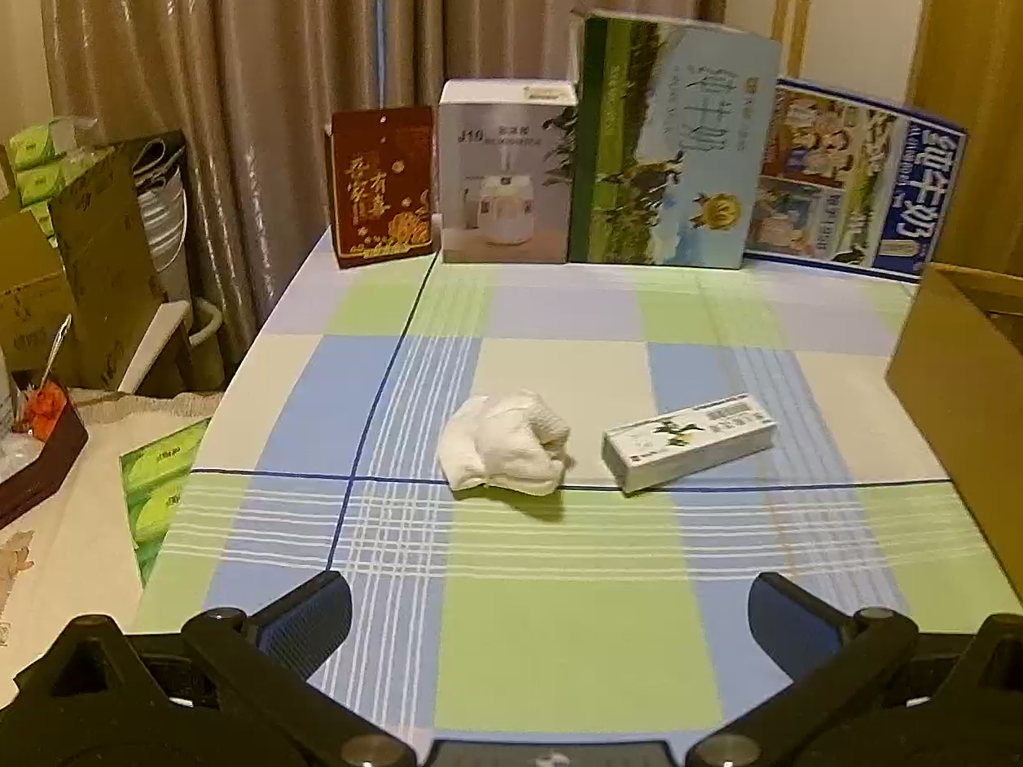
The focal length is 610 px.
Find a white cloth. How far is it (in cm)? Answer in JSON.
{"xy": [506, 440], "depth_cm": 36.4}
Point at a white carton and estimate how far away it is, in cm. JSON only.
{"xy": [664, 447], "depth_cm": 40.0}
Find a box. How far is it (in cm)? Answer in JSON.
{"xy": [506, 131], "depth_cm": 54.0}
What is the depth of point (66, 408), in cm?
73.3
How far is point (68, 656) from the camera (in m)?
0.066
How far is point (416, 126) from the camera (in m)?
0.542
